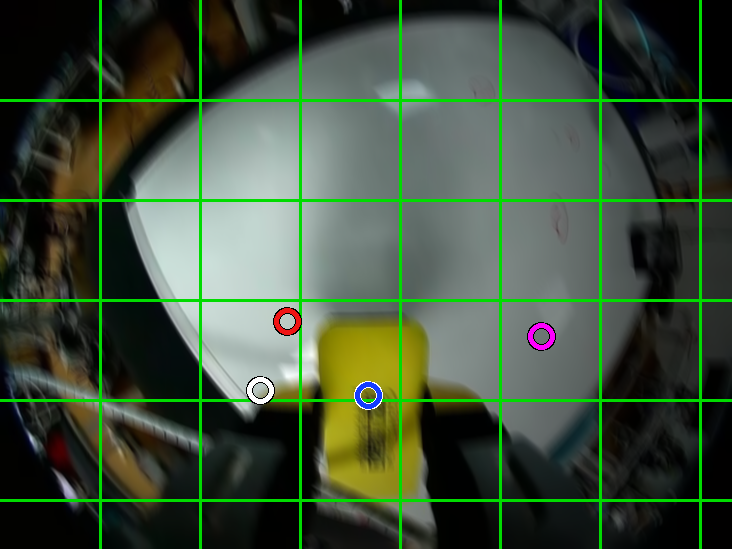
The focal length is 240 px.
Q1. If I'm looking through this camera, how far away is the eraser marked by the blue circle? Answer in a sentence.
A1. The eraser marked by the blue circle has a depth from the camera of 4 inches.

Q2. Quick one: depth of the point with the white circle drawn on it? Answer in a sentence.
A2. The depth of the point with the white circle drawn on it is 7 inches.

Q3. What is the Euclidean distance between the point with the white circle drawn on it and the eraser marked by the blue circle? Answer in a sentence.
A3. The segment joining the point with the white circle drawn on it and the eraser marked by the blue circle has a length of 5 inches.

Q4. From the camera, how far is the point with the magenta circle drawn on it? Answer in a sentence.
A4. From where the picture was taken, the point with the magenta circle drawn on it is about 8 inches away.

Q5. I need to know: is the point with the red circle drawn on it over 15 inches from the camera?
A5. Nope

